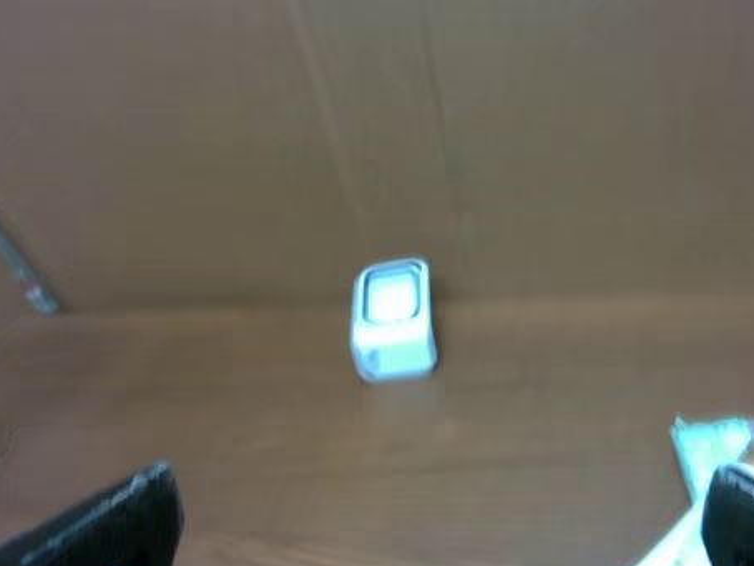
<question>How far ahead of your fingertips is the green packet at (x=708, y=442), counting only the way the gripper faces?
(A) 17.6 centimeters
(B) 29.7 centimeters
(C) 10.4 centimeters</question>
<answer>B</answer>
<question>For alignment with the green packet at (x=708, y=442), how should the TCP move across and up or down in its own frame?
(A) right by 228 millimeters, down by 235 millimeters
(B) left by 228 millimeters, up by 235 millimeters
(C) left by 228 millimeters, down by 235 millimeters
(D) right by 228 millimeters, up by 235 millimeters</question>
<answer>A</answer>
